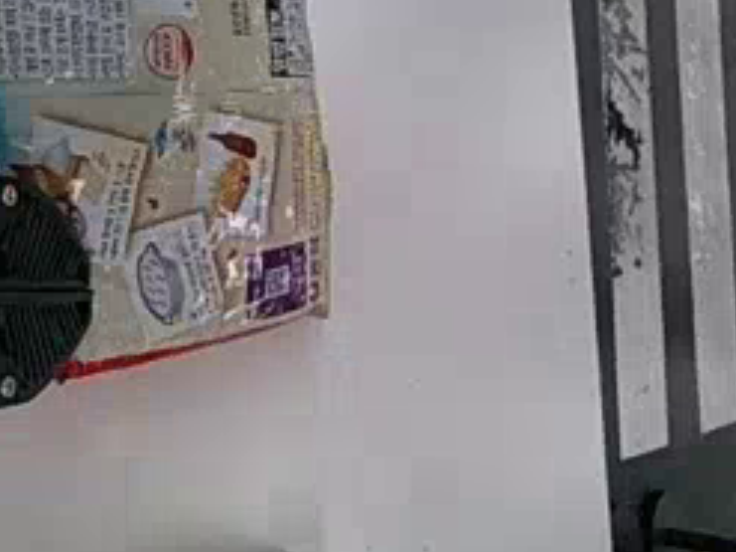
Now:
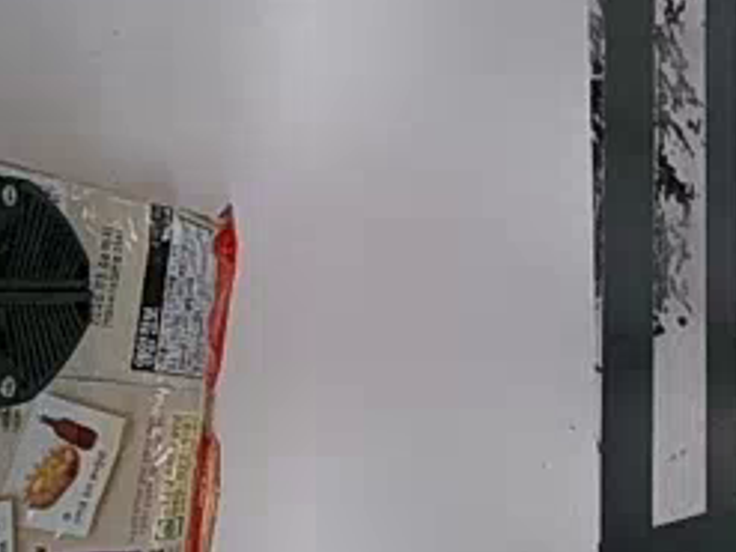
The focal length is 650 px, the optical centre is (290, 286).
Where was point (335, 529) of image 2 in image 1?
[361, 349]
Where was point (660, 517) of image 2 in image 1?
[627, 451]
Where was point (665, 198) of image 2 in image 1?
[616, 143]
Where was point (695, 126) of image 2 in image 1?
[639, 73]
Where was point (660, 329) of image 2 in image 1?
[618, 270]
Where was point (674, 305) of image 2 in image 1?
[630, 247]
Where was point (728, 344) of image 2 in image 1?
[681, 284]
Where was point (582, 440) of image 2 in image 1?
[583, 293]
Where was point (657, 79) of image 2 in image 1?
[601, 26]
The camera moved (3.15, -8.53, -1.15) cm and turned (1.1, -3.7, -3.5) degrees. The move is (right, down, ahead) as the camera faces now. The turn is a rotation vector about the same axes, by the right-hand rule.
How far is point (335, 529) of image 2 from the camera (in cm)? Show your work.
Same point in image 1: (361, 349)
Lens distortion: small
Without the rotation = (361, 349) rotated by (-1.1, 3.7, 3.5) degrees = (400, 368)
Disparity in y = 368 - 529 = -161 px
Pixels from centre = 368 - 286 = 82 px
Depth = (focal length * move down - pixels from centre * move ahead) / disparity = (650 * (-8.53) - 82 * (-1.15)) / (-161) = (-5544.5 - (-94.3)) / (-161) = -5450.2 / (-161) = 33.9 cm
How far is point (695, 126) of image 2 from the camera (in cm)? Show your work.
Same point in image 1: (639, 73)
Lens distortion: small
Without the rotation = (639, 73) rotated by (-1.1, 3.7, 3.5) degrees = (705, 102)
Disparity in y = 102 - 126 = -24 px
Pixels from centre = 102 - 286 = -184 px
Depth = (focal length * move down - pixels from centre * move ahead) / disparity = (650 * (-8.53) - (-184) * (-1.15)) / (-24) = (-5544.5 - 211.6) / (-24) = -5756.1 / (-24) = 239.8 cm
